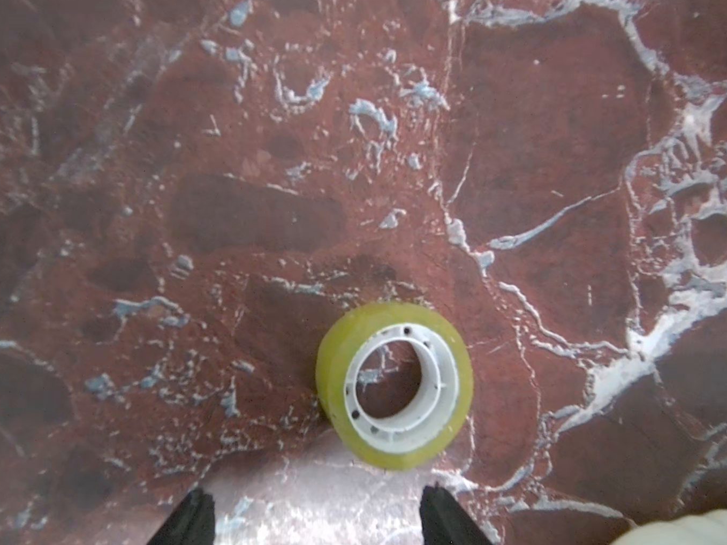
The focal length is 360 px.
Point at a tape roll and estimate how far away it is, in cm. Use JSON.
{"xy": [398, 442], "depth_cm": 10.8}
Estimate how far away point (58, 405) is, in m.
0.102
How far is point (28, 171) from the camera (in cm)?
9.8
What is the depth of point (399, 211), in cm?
12.0
